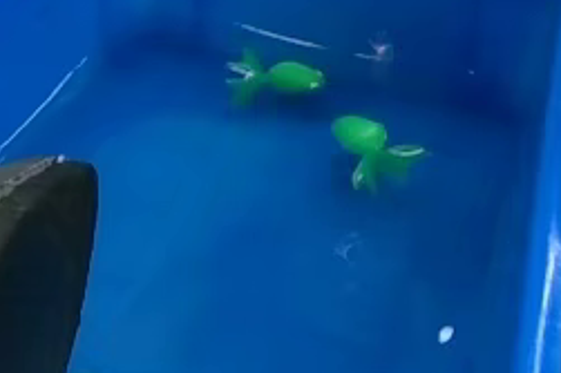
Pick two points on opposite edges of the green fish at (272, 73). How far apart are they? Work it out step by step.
Actual span ≈ 3.5 cm
Endpoints: (228, 80), (312, 67)
Span in pixels = √((312 − 228)² + (80 − 67)²) = 85 px
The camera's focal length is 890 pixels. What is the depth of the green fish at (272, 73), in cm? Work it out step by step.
Depth = focal length × actual span ÷ span in pixels = 890 × 3.5 ÷ 85 = 36.6 cm
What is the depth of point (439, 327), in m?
0.271
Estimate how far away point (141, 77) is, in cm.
36.3
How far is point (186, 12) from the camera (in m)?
0.370
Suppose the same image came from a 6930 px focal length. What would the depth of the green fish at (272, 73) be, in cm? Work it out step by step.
Depth = focal length × actual span ÷ span in pixels = 6930 × 3.5 ÷ 85 = 285.4 cm
